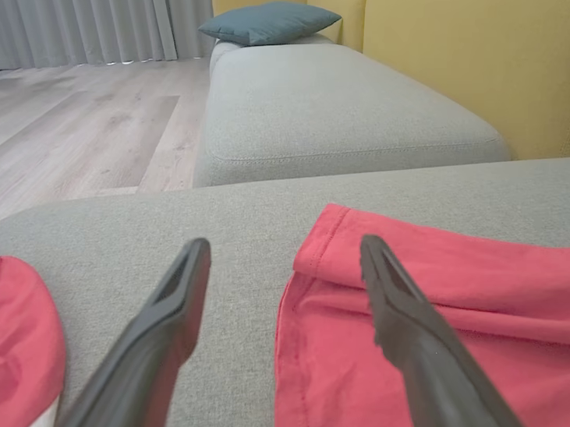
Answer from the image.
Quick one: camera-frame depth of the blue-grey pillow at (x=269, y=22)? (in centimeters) 159.5 centimeters
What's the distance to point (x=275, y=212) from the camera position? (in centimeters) 38.2 centimeters
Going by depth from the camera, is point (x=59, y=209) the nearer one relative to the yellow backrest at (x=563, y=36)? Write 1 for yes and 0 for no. 1
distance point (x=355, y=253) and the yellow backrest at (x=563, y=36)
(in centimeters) 60.2 centimeters
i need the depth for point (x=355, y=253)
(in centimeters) 26.1 centimeters
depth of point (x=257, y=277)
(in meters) 0.295 meters
